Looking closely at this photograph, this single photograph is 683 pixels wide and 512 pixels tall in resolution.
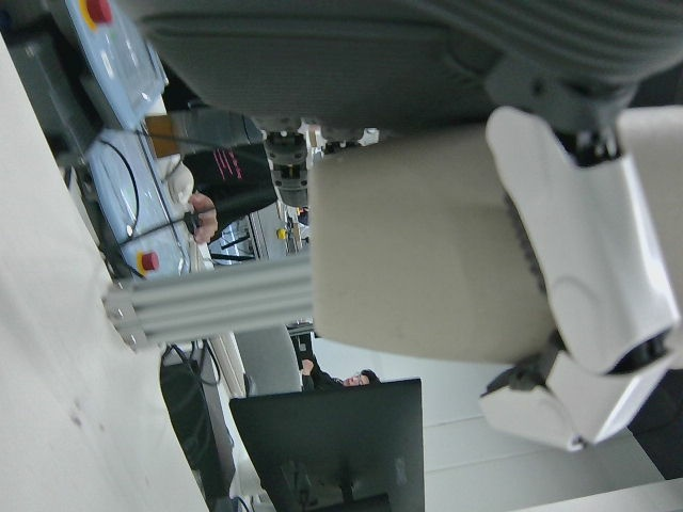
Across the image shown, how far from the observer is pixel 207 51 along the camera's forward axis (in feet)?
0.26

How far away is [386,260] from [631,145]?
2.18 inches

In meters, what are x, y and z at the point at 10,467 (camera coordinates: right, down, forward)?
(-0.208, 0.134, 0.306)

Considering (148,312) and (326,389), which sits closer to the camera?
(148,312)

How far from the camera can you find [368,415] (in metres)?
0.83

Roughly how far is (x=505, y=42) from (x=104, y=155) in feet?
2.05

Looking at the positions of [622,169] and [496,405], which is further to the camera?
[496,405]

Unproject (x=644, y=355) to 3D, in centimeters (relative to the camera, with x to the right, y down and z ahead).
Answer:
(5.0, 1.7, 8.2)

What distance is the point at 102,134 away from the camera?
0.58 metres

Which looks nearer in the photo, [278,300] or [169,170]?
[278,300]

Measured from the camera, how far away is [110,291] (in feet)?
1.55

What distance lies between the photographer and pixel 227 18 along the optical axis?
72 mm

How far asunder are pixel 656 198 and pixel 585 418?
46 millimetres

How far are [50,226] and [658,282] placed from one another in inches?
16.97

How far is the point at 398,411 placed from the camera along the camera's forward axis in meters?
0.83

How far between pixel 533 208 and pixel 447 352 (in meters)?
0.04

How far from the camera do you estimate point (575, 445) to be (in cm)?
10.2

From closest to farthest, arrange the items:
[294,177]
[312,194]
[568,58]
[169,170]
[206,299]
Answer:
[568,58] → [312,194] → [294,177] → [206,299] → [169,170]

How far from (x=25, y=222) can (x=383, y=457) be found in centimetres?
75.1

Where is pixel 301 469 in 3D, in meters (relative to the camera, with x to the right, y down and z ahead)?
(-0.079, 0.409, 0.933)

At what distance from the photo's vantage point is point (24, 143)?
37.9cm

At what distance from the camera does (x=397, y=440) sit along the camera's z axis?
2.902ft

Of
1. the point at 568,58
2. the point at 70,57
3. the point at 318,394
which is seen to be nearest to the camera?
the point at 568,58
